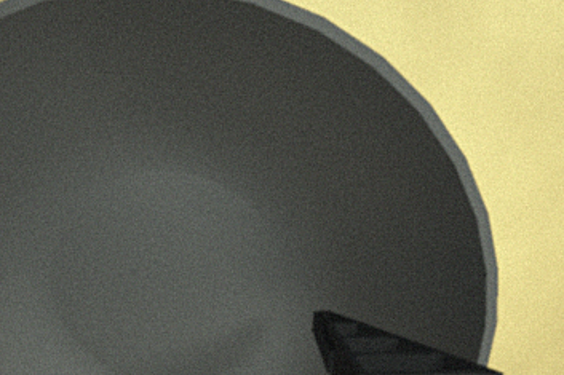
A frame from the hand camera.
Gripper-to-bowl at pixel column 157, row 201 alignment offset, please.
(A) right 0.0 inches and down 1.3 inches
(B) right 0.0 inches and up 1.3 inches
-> B
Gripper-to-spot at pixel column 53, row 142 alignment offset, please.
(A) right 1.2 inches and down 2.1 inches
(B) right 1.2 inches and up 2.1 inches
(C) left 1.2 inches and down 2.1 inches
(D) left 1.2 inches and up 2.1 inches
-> D
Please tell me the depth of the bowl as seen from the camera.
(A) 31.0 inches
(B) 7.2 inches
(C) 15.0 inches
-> B
